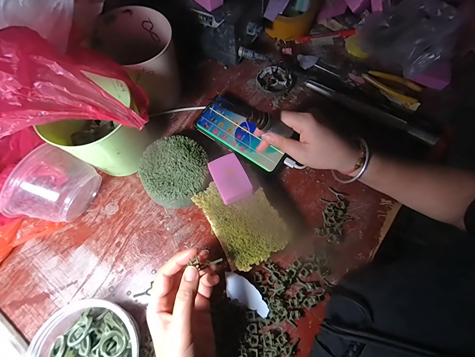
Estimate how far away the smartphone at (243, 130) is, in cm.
38.3
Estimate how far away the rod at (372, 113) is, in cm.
41.8
